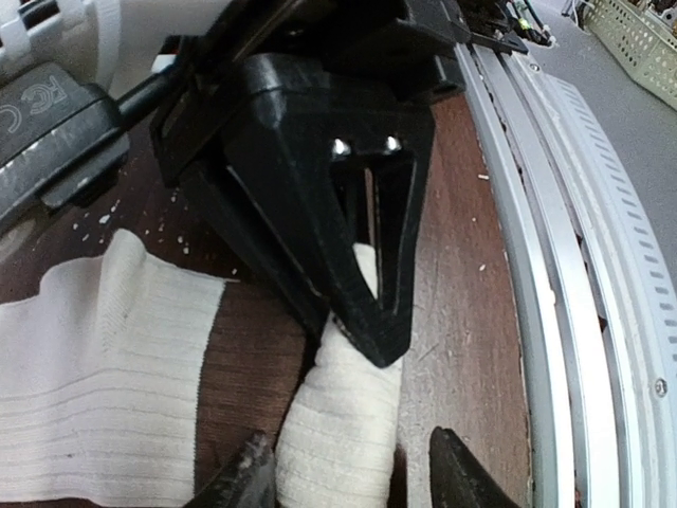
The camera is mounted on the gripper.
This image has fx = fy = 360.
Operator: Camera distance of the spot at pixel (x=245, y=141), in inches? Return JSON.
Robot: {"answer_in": 2.8}
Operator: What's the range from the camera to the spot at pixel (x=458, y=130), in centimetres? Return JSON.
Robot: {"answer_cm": 19.6}
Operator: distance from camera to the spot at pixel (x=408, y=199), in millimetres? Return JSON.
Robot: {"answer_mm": 103}
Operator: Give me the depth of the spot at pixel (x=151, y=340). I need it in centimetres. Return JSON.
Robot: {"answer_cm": 11.1}
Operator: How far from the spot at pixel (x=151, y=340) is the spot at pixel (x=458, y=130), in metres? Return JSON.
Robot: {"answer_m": 0.192}
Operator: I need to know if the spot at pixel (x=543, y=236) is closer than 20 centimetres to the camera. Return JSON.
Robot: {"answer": true}
